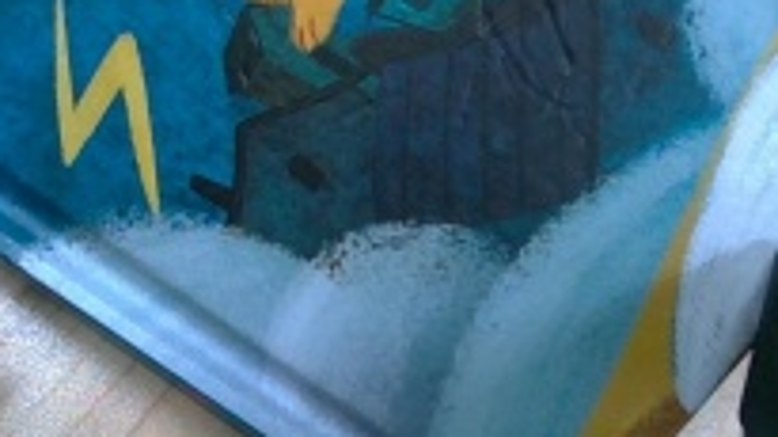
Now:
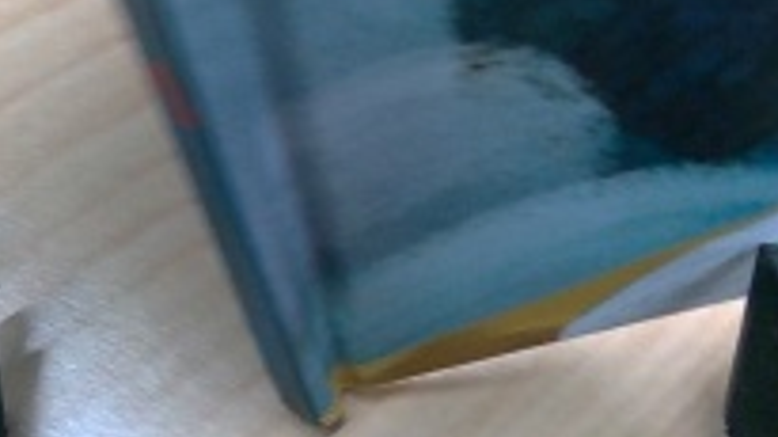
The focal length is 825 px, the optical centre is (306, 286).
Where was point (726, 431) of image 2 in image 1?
on the gripper
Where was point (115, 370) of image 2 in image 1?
out of view
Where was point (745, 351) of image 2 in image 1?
on the gripper
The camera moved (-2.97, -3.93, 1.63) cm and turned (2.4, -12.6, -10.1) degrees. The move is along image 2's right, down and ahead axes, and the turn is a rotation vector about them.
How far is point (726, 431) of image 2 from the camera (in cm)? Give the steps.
Same point in image 1: it moves with the camera, so can't triangulate
Depth ≈ 10.5 cm
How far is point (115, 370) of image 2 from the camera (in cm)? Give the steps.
Same point in image 1: out of view, so can't triangulate
Depth ≈ 10.2 cm
